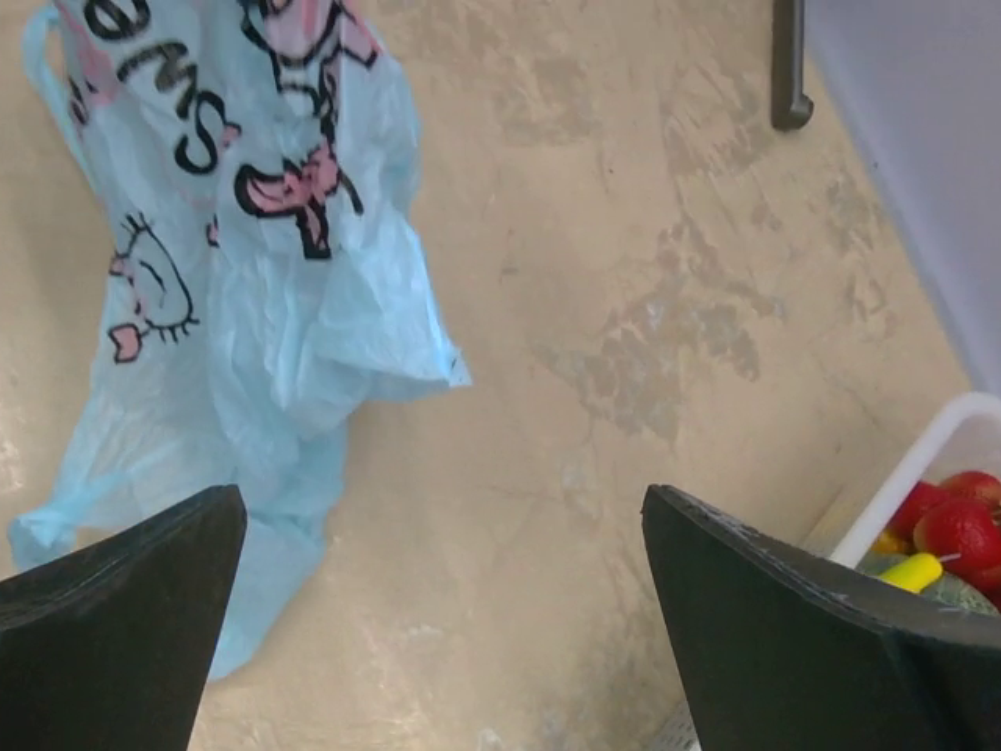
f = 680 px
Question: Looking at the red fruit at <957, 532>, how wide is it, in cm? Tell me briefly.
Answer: The real width of the red fruit at <957, 532> is roughly 3.4 centimeters.

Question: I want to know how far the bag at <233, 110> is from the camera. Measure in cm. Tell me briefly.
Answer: The depth of the bag at <233, 110> is 26.5 centimeters.

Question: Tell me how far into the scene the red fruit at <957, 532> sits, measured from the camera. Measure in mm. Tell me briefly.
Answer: The red fruit at <957, 532> has a depth from the camera of 354 millimeters.

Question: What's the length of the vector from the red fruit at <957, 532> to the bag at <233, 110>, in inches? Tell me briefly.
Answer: Between the red fruit at <957, 532> and the bag at <233, 110>, the distance is 16.1 inches.

